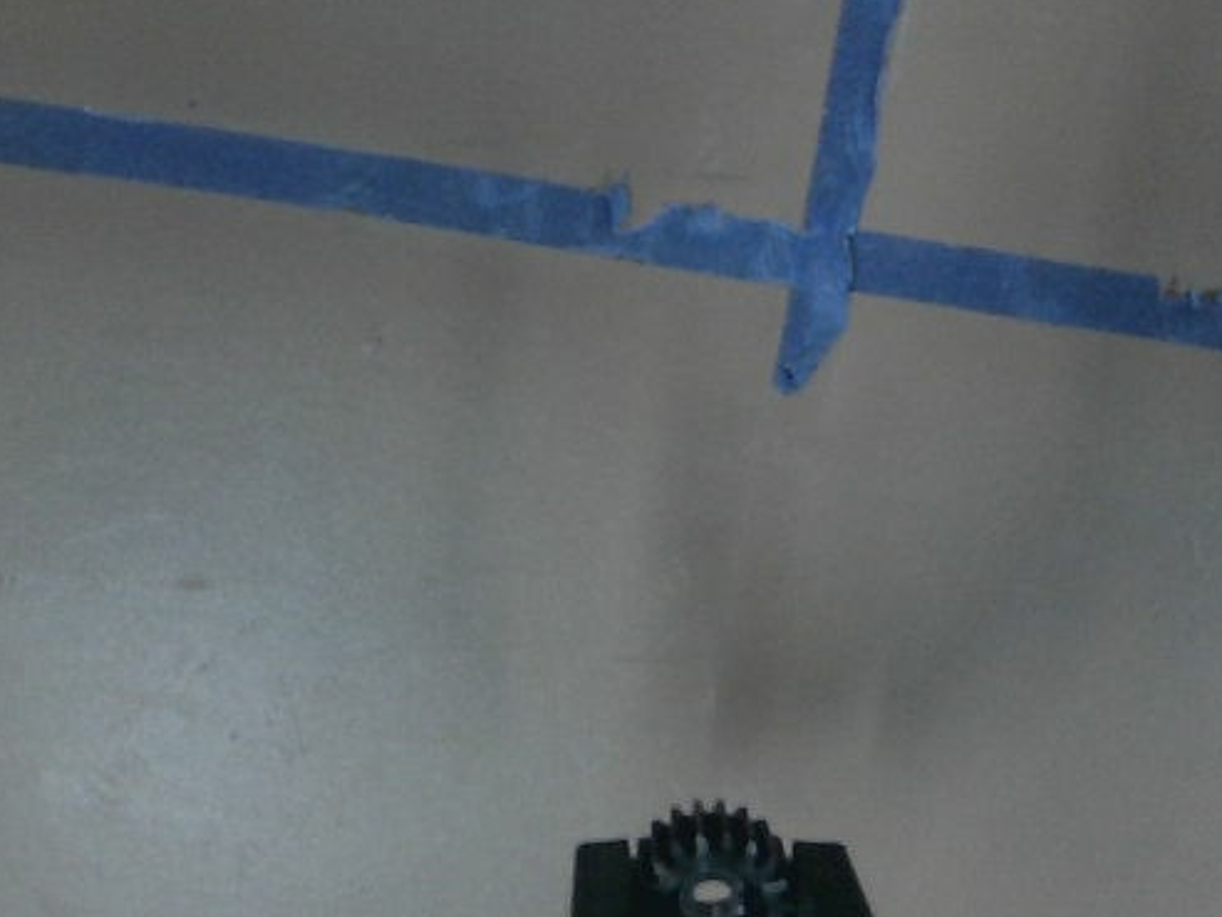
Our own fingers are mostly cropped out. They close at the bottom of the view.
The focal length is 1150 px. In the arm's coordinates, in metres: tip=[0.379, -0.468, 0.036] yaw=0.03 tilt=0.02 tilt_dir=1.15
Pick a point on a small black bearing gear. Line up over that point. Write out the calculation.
Small black bearing gear: pixel (710, 866)
Going straight down, the gripper lands at: (709, 915)
Error right in the image: about -0.001 m
Error up in the image: about 0.011 m
Image right, in the arm's axes = (cos(yaw), sin(yaw)) = (cos(0.03), sin(0.03)) = (1.000, 0.030)
Image up, in the arm's axes = (-sin(yaw), cos(yaw)) = (-0.030, 1.000)
Move = error right * image right + error up * image up = -0.001 * (1.000, 0.030) + 0.011 * (-0.030, 1.000) = (-0.001, 0.011) m
New position = tip + move = (0.379, -0.468) + (-0.001, 0.011) = (0.378, -0.457) m
Length of the move = sqrt((-0.001)^2 + 0.011^2) = 0.011 m
Lined up to begin with (within 0.02 m)? 0.011 < 0.02, so yes
